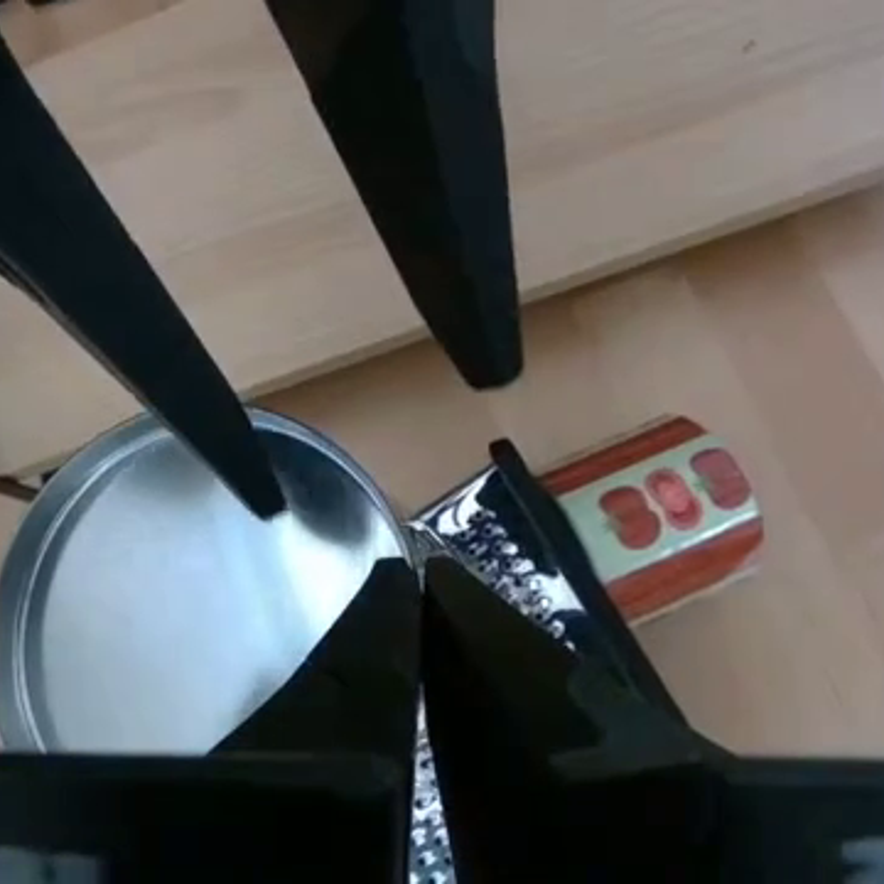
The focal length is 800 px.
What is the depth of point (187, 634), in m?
0.12
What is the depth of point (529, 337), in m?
0.34
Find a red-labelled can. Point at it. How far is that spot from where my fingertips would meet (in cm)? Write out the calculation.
Where the fingertips would meet: pixel (412, 589), depth ≈ 11.0 cm
Red-labelled can: pixel (656, 499), depth ≈ 24.7 cm
Ahead = object depth - fingertip depth = 24.7 - 11.0 = 13.7 cm
Right of the fingertips ≈ 8.9 cm
Down from the fingertips ≈ -0.4 cm
Total distance = √(ahead² + right² + down²) = √(13.7² + 8.9² + (-0.4)²) = 16.3 cm
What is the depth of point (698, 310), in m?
0.33
